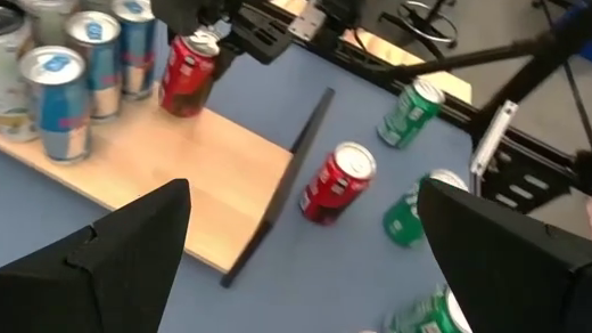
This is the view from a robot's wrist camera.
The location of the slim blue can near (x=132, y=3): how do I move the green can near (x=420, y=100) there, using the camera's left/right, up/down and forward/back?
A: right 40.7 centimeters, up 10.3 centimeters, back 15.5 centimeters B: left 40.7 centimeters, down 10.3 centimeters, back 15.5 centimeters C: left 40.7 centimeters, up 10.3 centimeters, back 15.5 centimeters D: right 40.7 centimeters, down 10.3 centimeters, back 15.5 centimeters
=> C
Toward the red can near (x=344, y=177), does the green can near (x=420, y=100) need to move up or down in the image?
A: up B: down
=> B
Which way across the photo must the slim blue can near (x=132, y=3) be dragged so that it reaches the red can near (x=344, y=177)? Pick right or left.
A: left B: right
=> B
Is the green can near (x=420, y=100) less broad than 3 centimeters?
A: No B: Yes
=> A
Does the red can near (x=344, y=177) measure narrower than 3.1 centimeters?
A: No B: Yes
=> A
